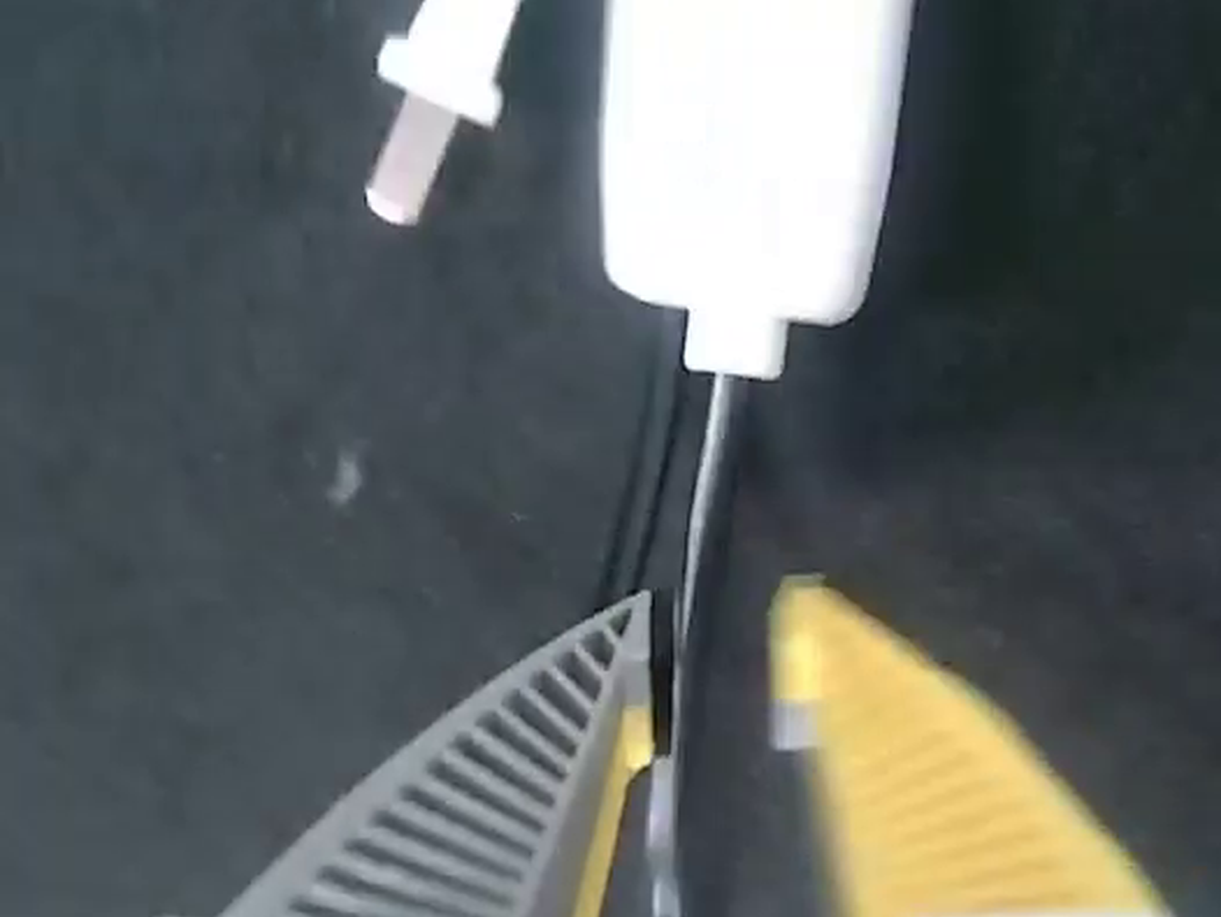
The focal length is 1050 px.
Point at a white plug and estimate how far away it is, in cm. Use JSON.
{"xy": [760, 29], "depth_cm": 10.2}
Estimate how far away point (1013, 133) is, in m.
0.128
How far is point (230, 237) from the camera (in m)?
0.157
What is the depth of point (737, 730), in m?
0.160
